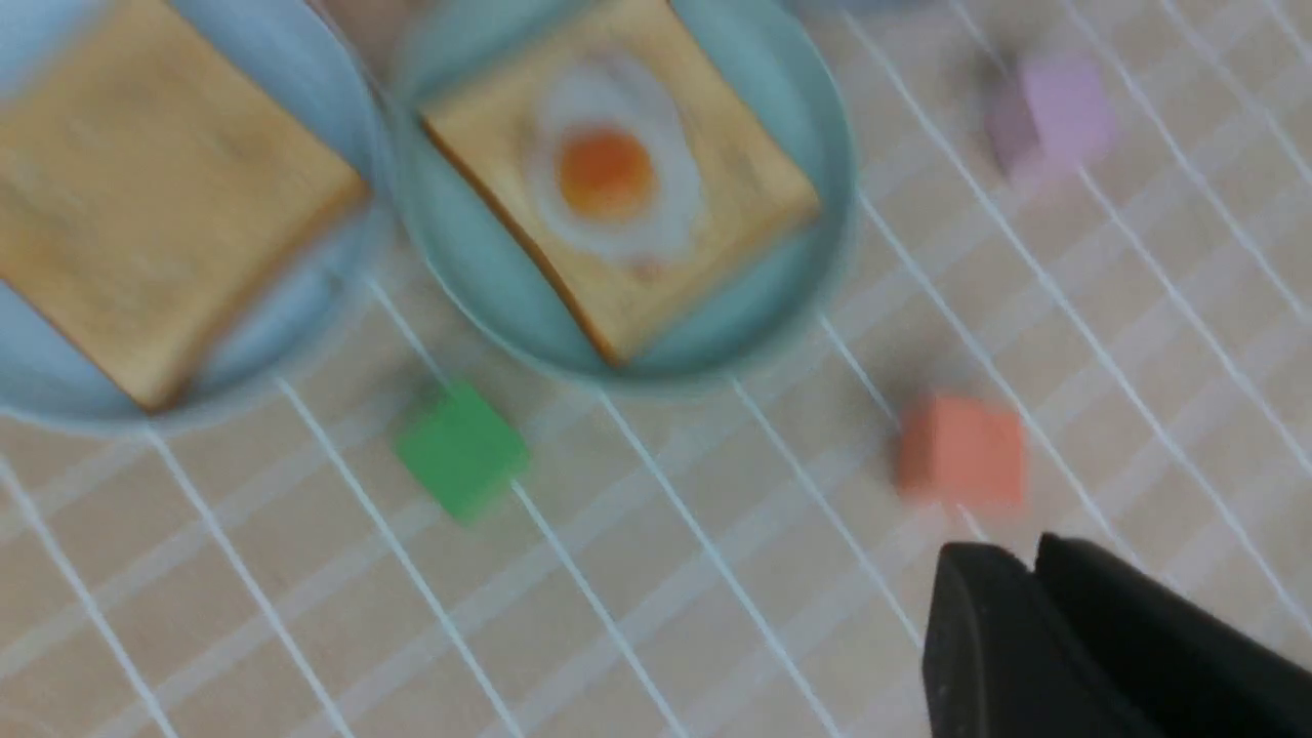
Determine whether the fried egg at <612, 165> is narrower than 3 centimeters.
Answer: No
